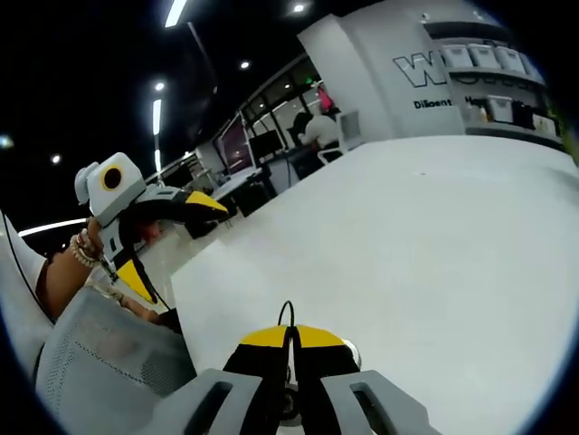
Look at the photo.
Q1. Is it the point at (276, 119) or the point at (168, 96) that's closer to the camera?
a. the point at (168, 96)
b. the point at (276, 119)
A1. a.

Q2. Can you measure the point at (276, 119) to the point at (271, 266)?
a. 4.208 m
b. 0.449 m
c. 0.946 m
d. 1.995 m
A2. a.

Q3. Along the viewing direction, how far away is the point at (235, 311)?
a. 0.257 m
b. 0.145 m
c. 0.082 m
A3. a.

Q4. I'd like the distance from the camera to the point at (422, 111).
a. 0.740 m
b. 1.098 m
A4. a.

Q5. Give me the range from the camera to the point at (259, 245).
a. 0.734 m
b. 0.414 m
c. 0.233 m
A5. b.

